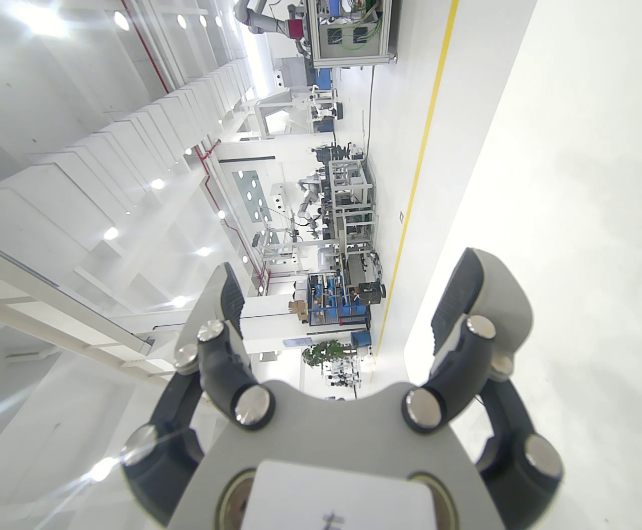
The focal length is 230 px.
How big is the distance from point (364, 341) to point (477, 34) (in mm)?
5263

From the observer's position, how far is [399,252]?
117.46 inches

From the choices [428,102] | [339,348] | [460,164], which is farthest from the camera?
[339,348]

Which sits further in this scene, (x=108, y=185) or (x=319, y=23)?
(x=108, y=185)

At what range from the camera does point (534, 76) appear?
237 millimetres

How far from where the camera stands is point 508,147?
27.8 cm

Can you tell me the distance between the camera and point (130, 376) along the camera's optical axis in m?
4.392

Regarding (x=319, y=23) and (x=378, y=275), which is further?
(x=378, y=275)

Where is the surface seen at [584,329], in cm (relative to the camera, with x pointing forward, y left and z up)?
(20.8, -22.8, -7.6)

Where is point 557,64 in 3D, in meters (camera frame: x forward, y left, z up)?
(0.213, -0.207, 0.175)

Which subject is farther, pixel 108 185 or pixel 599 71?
pixel 108 185

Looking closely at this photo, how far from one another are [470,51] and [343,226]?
300.0 centimetres

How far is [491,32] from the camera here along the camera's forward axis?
3.733 feet

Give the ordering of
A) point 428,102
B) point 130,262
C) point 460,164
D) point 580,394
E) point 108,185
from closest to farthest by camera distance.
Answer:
point 580,394 → point 460,164 → point 428,102 → point 108,185 → point 130,262

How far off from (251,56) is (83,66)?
12.299ft

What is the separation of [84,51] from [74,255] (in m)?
3.219

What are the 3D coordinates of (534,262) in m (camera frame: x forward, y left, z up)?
(0.255, -0.222, -0.016)

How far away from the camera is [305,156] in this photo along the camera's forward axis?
243.07 inches

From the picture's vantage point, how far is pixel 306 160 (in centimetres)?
621.7

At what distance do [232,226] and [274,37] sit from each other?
4869mm

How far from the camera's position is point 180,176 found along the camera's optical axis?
5.049 meters

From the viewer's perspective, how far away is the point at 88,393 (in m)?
3.746

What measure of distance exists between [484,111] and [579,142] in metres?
1.356
